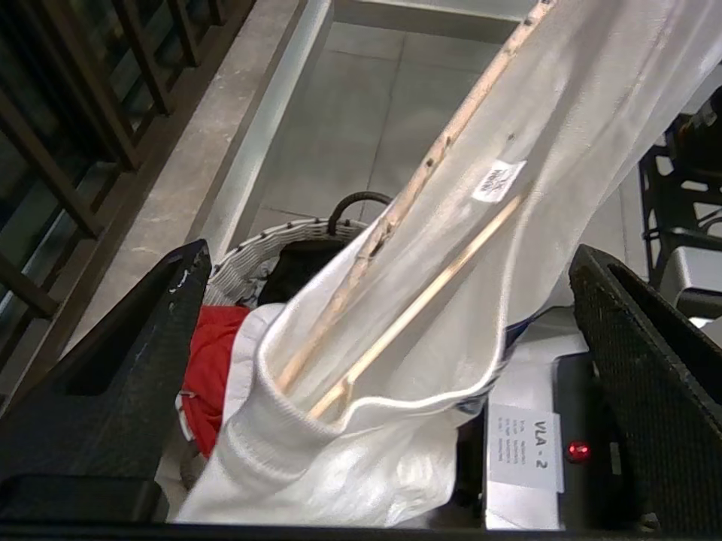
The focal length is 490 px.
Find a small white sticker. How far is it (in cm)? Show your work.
Pixel: (523, 429)
Endpoints: (525, 409), (525, 486)
Size in the image = 486 - 409 = 77 px
Real size ≈ 9.5 cm
Distance from the camera = focal length · real size / size in the image = 490 · 9.5 / 77 = 60.5 cm
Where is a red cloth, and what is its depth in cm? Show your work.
Pixel: (222, 318)
Endpoints: (193, 433), (225, 306)
Size in the image = √((225 - 193)² + (433 - 306)²) = 131 px
Real size ≈ 15.7 cm
Distance from the camera = focal length · real size / size in the image = 490 · 15.7 / 131 = 58.7 cm
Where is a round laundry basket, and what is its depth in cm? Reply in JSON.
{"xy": [232, 280], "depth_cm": 69.6}
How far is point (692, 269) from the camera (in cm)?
51.4
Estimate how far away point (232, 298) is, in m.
0.726
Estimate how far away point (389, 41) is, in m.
1.551
